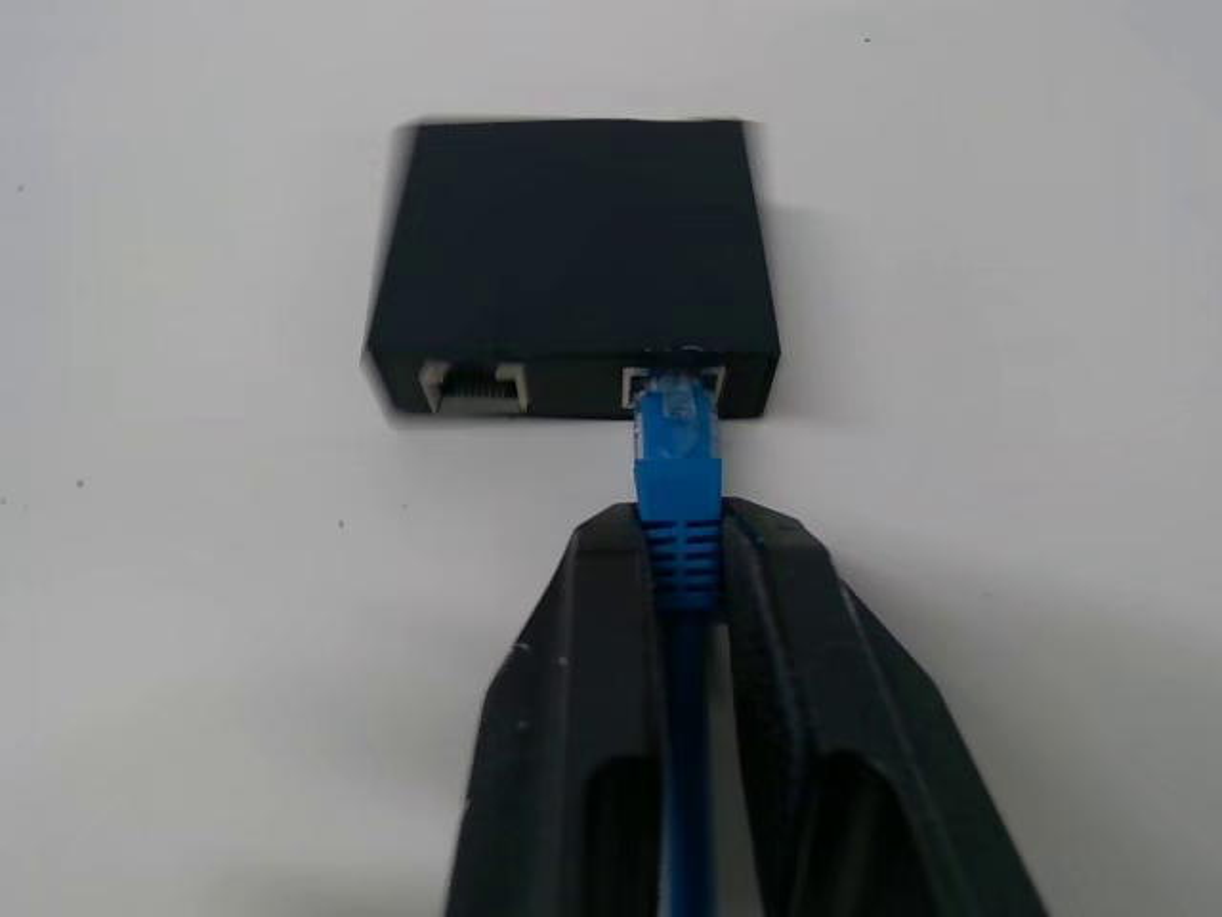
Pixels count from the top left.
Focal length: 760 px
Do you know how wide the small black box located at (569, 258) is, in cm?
5.1
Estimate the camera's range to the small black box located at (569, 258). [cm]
10.0
